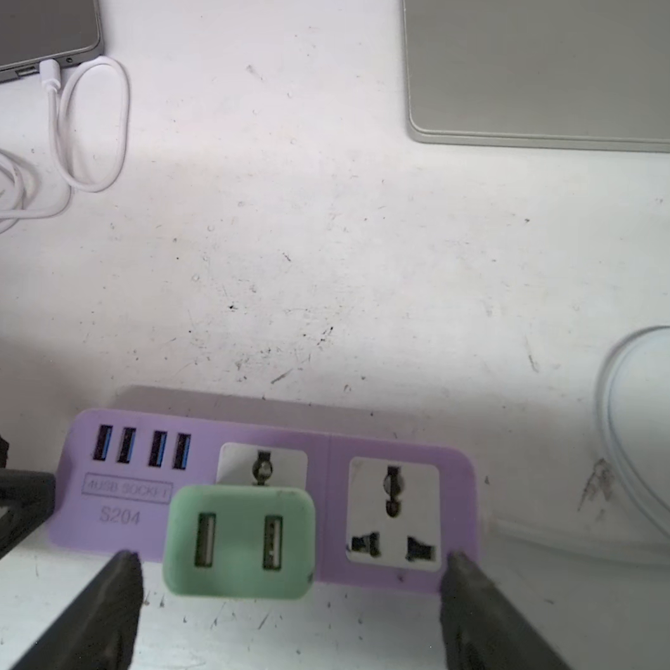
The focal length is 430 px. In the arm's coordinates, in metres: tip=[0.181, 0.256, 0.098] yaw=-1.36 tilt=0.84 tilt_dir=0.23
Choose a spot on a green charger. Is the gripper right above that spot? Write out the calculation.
Green charger: at (239, 532)
Spot straight below the gripper: (287, 563)
Offset right in the image ≈ -0.013 m
Offset up in the image ≈ 0.008 m
Image right, in the arm's axes = (cos(yaw), sin(yaw)) = (cos(-1.36), sin(-1.36)) = (0.209, -0.978)
Image up, in the arm's axes = (-sin(yaw), cos(yaw)) = (0.978, 0.209)
Move = offset right · image right + offset up · image up = -0.013 · (0.209, -0.978) + 0.008 · (0.978, 0.209) = (0.005, 0.014) m
Target = tip + move = (0.181, 0.256) + (0.005, 0.014) = (0.186, 0.270) m
Distance to move = √(0.005² + 0.014²) = 0.015 m
Lined up (within 0.02 m)? 0.015 < 0.02, so yes
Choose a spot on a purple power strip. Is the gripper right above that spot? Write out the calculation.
Purple power strip: at (113, 497)
Spot straight below the gripper: (287, 563)
Offset right in the image ≈ -0.065 m
Offset up in the image ≈ 0.016 m
Image right, in the arm's axes = (cos(yaw), sin(yaw)) = (cos(-1.36), sin(-1.36)) = (0.209, -0.978)
Image up, in the arm's axes = (-sin(yaw), cos(yaw)) = (0.978, 0.209)
Move = offset right · image right + offset up · image up = -0.065 · (0.209, -0.978) + 0.016 · (0.978, 0.209) = (0.002, 0.067) m
Target = tip + move = (0.181, 0.256) + (0.002, 0.067) = (0.183, 0.323) m
Distance to move = √(0.002² + 0.067²) = 0.067 m
Lined up (within 0.02 m)? 0.067 ≥ 0.02, so no
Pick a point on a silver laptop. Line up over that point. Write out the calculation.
Silver laptop: at (603, 51)
Spot straight below the gripper: (287, 563)
Offset right in the image ≈ 0.190 m
Offset up in the image ≈ 0.257 m
Image right, in the arm's axes = (cos(yaw), sin(yaw)) = (cos(-1.36), sin(-1.36)) = (0.209, -0.978)
Image up, in the arm's axes = (-sin(yaw), cos(yaw)) = (0.978, 0.209)
Move = offset right · image right + offset up · image up = 0.190 · (0.209, -0.978) + 0.257 · (0.978, 0.209) = (0.291, -0.132) m
Target = tip + move = (0.181, 0.256) + (0.291, -0.132) = (0.472, 0.124) m
Distance to move = √(0.291² + (-0.132)²) = 0.320 m
Lined up before moving (within 0.02 m)? 0.320 ≥ 0.02, so no
